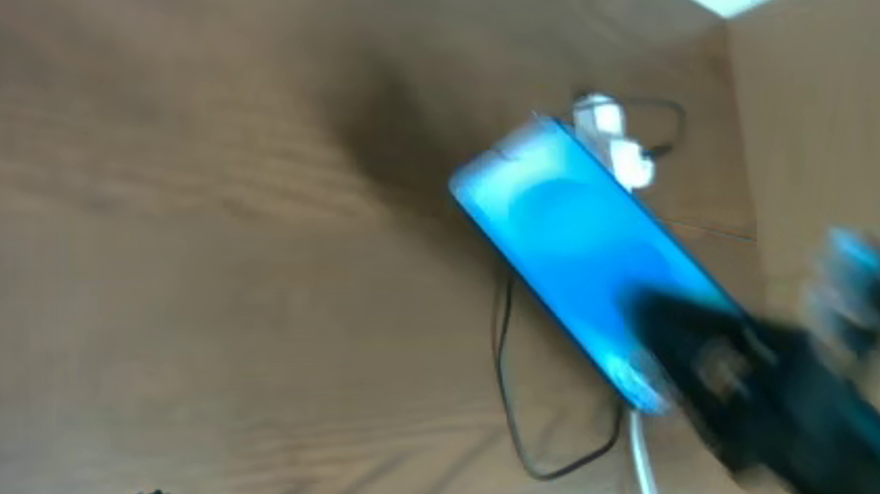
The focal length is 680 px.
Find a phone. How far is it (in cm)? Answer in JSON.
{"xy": [595, 253], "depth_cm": 35.6}
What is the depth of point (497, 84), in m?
0.658
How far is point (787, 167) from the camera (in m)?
1.019
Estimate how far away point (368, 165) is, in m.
0.533
